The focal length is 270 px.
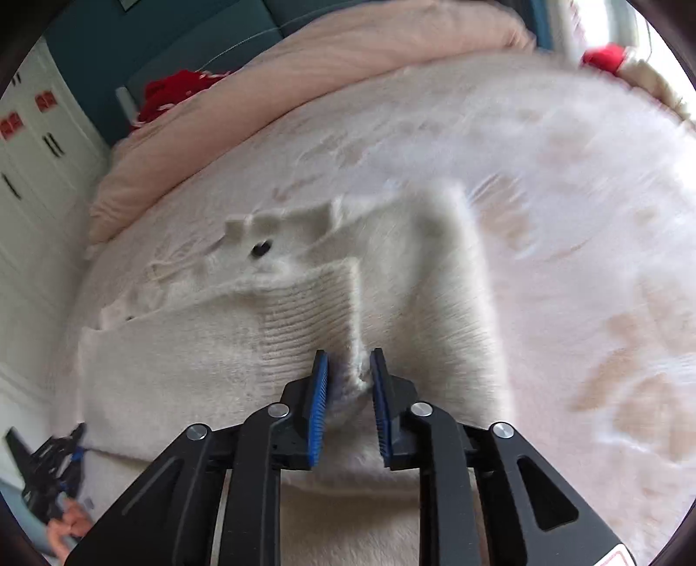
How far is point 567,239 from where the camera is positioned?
146 mm

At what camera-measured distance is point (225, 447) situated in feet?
0.21

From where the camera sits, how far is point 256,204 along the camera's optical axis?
0.30 metres

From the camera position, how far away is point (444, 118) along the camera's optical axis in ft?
0.95

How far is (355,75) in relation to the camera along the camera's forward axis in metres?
0.49

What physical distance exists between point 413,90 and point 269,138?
0.972 feet

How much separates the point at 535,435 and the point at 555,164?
24.7 centimetres

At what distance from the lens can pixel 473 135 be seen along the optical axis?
249 millimetres

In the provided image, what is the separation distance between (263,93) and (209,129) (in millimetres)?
144

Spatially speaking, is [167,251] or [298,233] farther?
[167,251]

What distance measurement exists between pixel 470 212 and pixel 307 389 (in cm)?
17.2

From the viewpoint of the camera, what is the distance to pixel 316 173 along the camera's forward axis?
29.1 cm

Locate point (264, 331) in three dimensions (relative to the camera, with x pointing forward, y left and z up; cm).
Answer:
(15.6, 5.1, -2.2)

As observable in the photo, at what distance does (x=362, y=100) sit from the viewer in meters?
0.43

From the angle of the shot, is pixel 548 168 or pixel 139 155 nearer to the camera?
pixel 548 168

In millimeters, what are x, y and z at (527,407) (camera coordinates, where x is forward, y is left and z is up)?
(106, -89, -57)

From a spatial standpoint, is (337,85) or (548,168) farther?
(337,85)

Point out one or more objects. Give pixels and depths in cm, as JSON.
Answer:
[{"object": "small white knitted sweater", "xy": [183, 349], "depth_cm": 16.8}]
